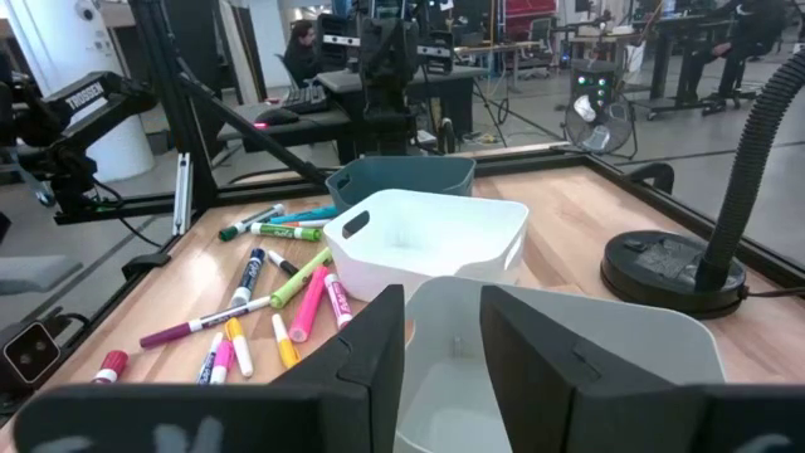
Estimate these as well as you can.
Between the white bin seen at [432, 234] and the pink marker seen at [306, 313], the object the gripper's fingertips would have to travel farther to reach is the white bin.
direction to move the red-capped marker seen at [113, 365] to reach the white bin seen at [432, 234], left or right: right
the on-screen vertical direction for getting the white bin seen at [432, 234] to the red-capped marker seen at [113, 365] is down
